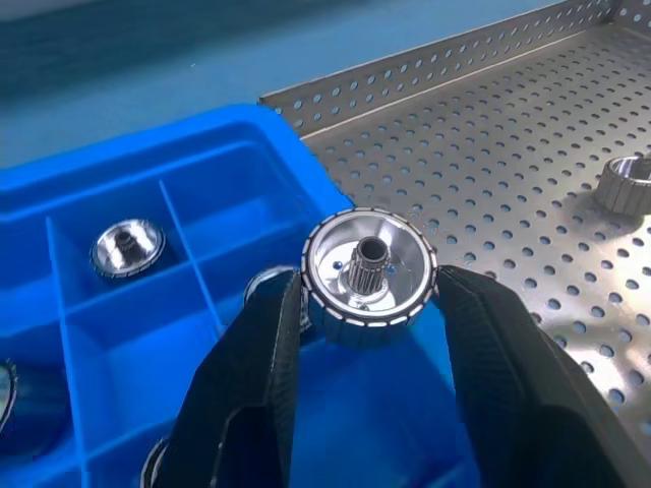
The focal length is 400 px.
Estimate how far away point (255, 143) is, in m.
0.20
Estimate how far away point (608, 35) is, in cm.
38.7
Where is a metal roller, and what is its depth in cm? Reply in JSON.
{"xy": [367, 261], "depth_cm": 10.2}
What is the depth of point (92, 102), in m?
0.32
